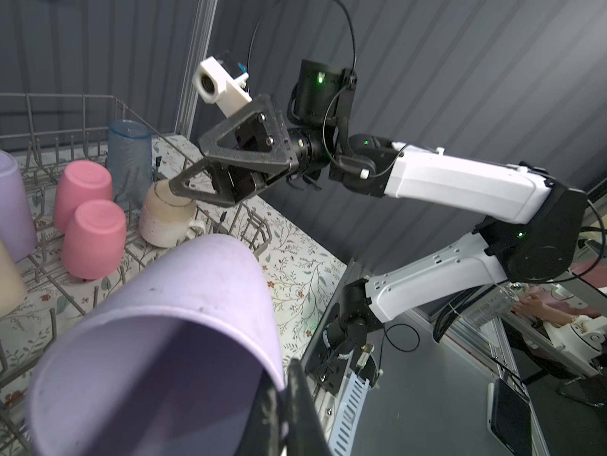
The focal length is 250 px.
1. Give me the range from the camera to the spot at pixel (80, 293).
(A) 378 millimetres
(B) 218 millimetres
(A)
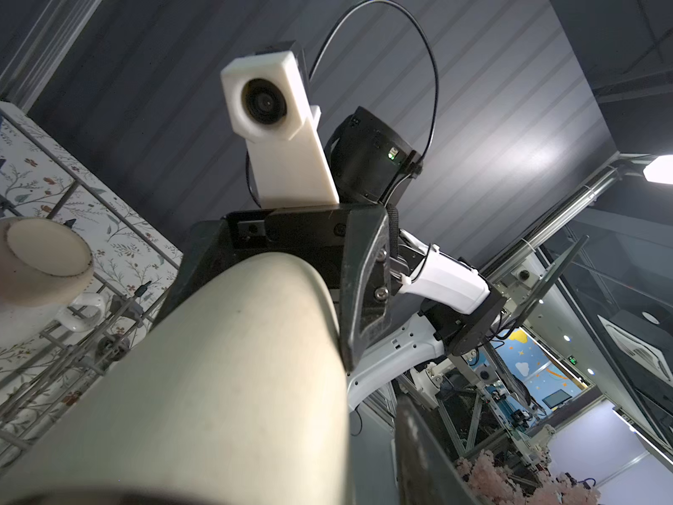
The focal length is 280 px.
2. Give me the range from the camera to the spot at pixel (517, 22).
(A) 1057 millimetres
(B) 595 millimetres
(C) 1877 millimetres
(B)
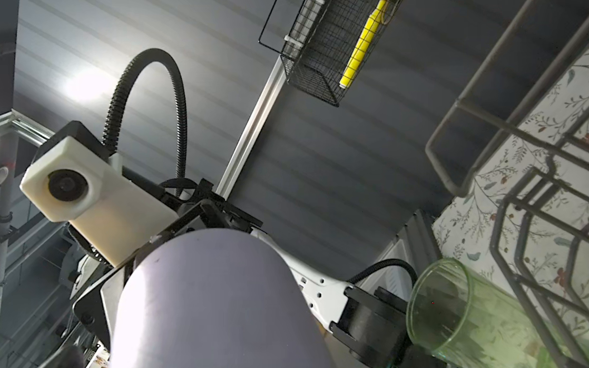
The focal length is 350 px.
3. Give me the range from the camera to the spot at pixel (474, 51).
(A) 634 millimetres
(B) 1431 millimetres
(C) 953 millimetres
(A)
